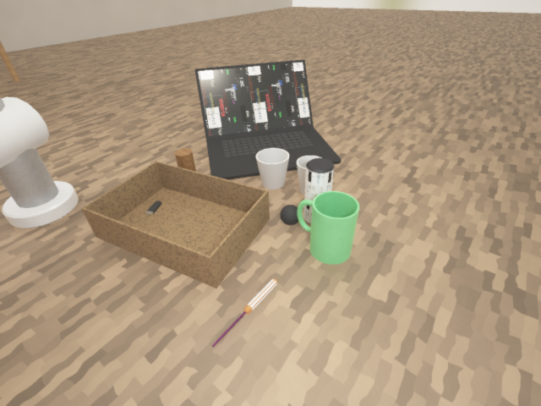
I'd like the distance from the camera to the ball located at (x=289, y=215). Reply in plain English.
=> Approximately 604 mm.
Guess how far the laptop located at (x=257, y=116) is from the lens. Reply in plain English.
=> Maybe 972 mm.
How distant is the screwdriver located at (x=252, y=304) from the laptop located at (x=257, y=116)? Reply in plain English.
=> ~667 mm
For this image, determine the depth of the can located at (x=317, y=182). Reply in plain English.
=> About 562 mm.
